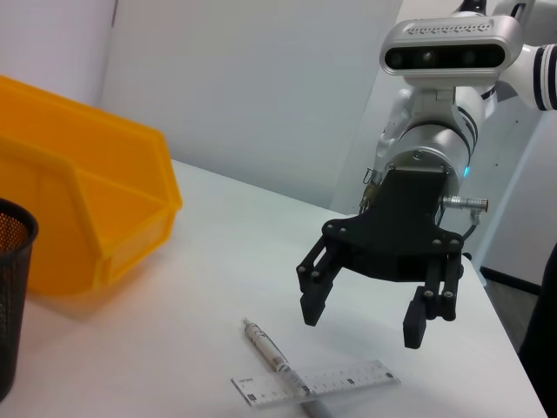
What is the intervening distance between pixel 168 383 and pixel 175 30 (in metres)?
0.590

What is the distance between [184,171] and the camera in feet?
2.558

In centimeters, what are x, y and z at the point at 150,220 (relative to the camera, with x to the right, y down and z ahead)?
(-10.2, 0.8, 44.7)

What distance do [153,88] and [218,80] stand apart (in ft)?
0.342

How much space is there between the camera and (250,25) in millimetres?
784

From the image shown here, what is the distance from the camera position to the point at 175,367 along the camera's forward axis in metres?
0.380

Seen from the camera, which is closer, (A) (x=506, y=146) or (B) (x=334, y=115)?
(B) (x=334, y=115)

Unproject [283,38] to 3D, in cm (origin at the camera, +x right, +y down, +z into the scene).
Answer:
(1.5, -25.3, 78.2)

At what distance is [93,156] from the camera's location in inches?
19.60

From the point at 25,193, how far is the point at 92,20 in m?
0.460

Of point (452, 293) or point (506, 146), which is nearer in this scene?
point (452, 293)

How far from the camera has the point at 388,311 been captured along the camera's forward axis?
555 mm

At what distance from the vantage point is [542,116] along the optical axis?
183.3cm

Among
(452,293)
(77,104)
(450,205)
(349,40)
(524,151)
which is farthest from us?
(524,151)

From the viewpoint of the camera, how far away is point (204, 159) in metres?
0.855

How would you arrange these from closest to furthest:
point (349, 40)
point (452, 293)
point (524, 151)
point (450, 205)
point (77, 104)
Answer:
point (452, 293), point (450, 205), point (77, 104), point (349, 40), point (524, 151)

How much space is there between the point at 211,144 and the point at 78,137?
36.1 cm

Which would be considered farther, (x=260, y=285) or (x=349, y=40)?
(x=349, y=40)

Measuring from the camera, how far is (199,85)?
0.821 meters

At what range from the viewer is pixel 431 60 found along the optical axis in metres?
0.380

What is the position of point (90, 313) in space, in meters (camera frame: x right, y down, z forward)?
(-0.141, 0.079, 0.411)

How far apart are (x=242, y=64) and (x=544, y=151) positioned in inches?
88.83

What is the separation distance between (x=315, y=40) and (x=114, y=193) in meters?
0.418
